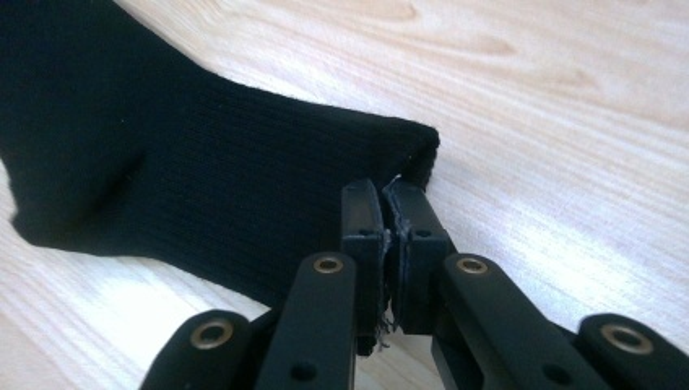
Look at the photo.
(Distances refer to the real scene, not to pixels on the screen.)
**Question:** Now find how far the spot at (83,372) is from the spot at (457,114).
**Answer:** They're about 0.178 metres apart.

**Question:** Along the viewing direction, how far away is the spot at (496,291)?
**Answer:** Its depth is about 0.064 metres.

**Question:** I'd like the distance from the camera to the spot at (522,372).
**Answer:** About 0.047 metres.

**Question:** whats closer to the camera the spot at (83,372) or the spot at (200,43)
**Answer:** The spot at (83,372) sits closer.

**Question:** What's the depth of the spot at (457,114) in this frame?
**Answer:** The camera is 0.155 metres from the spot at (457,114).

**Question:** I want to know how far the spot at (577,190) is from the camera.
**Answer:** 0.139 metres or so.

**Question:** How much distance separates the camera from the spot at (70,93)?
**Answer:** Depth: 0.167 metres.

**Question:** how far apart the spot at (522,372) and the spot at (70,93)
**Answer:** 0.208 metres or so.

